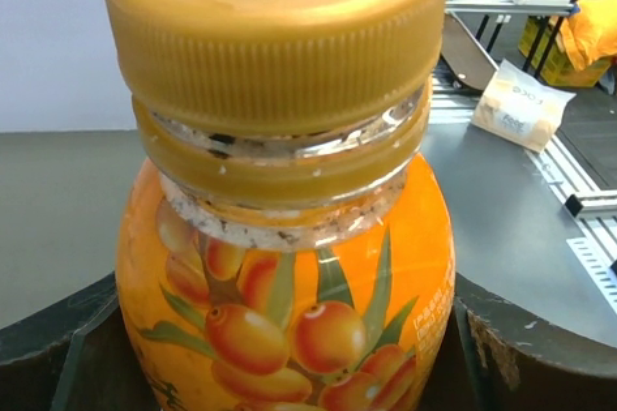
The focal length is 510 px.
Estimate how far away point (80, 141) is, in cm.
80.4
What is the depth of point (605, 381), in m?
0.052
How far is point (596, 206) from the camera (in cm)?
78.9
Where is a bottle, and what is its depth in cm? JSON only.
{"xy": [286, 243], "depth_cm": 6.8}
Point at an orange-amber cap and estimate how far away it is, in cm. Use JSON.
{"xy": [271, 15], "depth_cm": 4.6}
